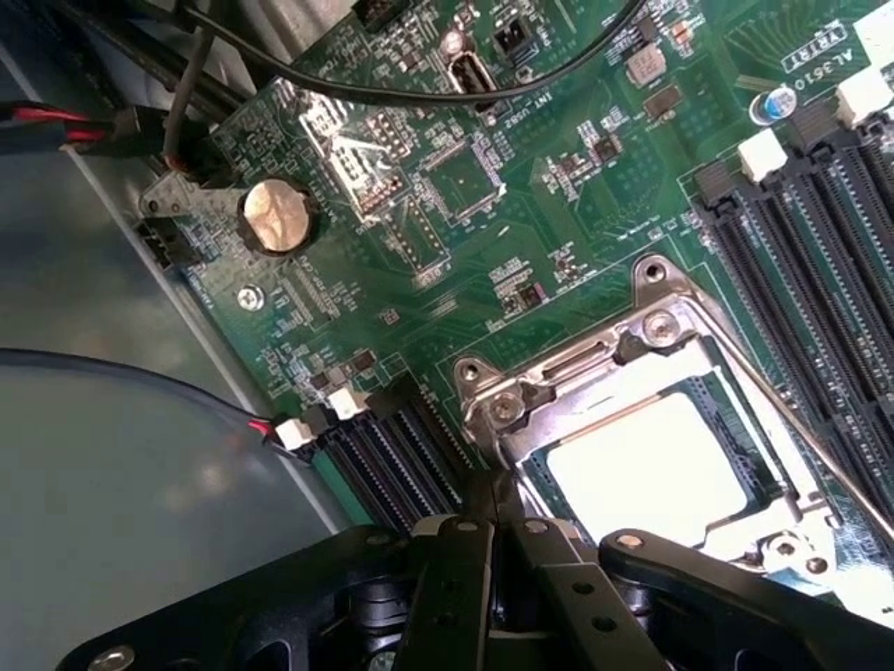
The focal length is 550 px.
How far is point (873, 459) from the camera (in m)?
0.138
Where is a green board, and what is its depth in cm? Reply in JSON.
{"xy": [559, 182], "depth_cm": 14.0}
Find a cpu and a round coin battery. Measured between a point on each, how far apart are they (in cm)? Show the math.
Cpu: pixel (644, 467), depth ≈ 14.8 cm
Round coin battery: pixel (280, 215), depth ≈ 15.3 cm
Gap in the image plane ≈ 12.1 cm
Depth gap = 15.3 - 14.8 = 0.5 cm
Total distance = √(gap in the image plane² + depth gap²) = √(12.1² + 0.5²) = 12.1 cm
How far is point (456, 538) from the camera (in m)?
0.107
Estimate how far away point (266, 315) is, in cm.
16.9
